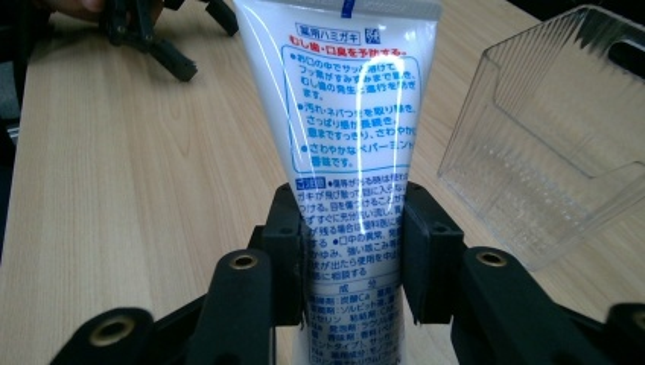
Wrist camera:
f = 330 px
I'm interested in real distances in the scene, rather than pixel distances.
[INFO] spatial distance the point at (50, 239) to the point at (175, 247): 86 mm
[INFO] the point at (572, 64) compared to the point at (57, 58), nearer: the point at (572, 64)
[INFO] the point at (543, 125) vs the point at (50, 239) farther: the point at (543, 125)
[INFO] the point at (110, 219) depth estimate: 234 mm
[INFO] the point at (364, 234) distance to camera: 82 mm
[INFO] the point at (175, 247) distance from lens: 222 mm
